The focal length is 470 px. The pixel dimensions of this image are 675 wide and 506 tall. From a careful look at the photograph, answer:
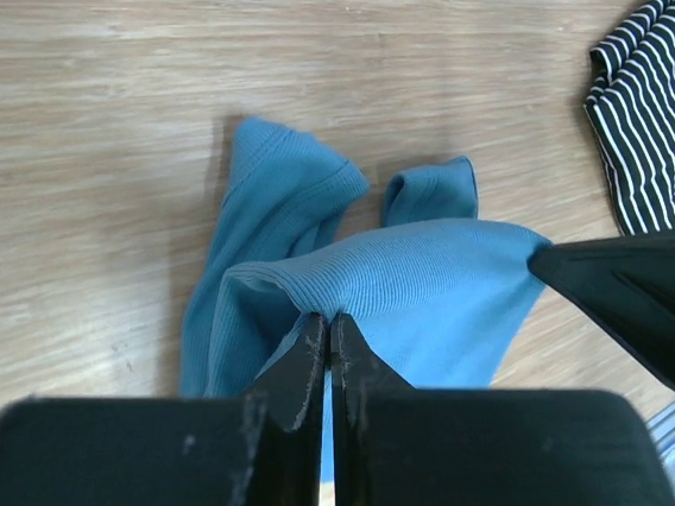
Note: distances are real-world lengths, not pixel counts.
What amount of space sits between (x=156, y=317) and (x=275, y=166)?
0.090m

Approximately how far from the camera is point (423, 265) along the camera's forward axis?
17.4cm

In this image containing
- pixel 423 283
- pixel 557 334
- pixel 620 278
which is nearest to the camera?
pixel 423 283

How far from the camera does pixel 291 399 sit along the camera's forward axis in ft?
0.258

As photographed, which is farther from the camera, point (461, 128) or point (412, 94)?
point (461, 128)

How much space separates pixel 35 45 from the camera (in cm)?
17.4

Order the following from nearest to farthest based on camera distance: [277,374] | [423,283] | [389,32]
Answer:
[277,374] → [423,283] → [389,32]

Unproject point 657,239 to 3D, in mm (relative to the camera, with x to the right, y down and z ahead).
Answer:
(134, -6, 192)

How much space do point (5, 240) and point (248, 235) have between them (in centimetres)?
9.6

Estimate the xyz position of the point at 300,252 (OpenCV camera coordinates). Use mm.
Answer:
(-19, 0, 236)

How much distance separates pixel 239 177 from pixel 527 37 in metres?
0.218

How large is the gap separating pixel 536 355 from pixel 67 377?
341 millimetres

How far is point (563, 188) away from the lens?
35.5 centimetres

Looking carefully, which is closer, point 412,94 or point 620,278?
point 620,278

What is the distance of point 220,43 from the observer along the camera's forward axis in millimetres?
207

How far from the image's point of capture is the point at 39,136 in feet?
0.591

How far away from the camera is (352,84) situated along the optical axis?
0.245 m

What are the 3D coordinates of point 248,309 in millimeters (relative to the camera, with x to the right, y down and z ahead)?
(-31, 20, 165)

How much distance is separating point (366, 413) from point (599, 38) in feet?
1.295

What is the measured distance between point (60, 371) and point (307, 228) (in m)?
0.127

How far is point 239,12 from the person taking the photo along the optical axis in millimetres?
208

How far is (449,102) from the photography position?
0.281 metres

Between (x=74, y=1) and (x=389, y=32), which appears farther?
(x=389, y=32)
